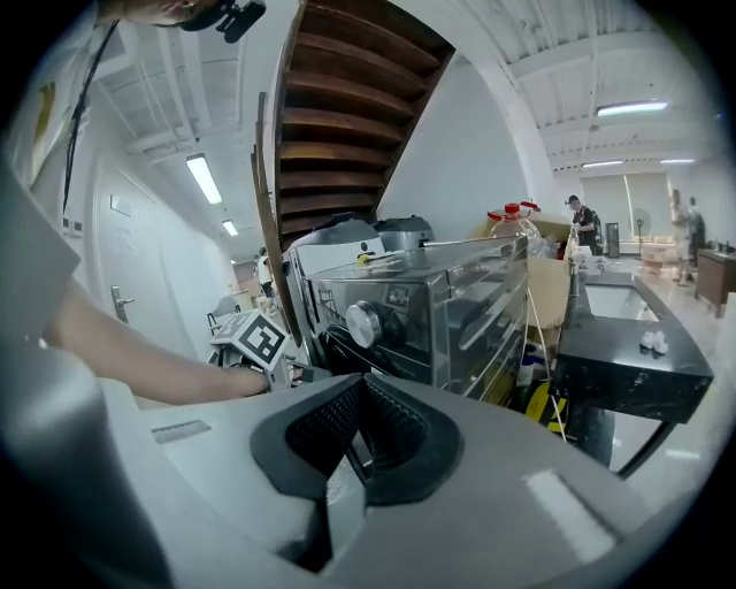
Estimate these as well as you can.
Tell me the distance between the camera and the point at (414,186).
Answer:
148.1 centimetres
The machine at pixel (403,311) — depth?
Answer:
17.9 centimetres
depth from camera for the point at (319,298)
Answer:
42.2 centimetres
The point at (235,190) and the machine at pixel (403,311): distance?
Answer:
352.7 centimetres
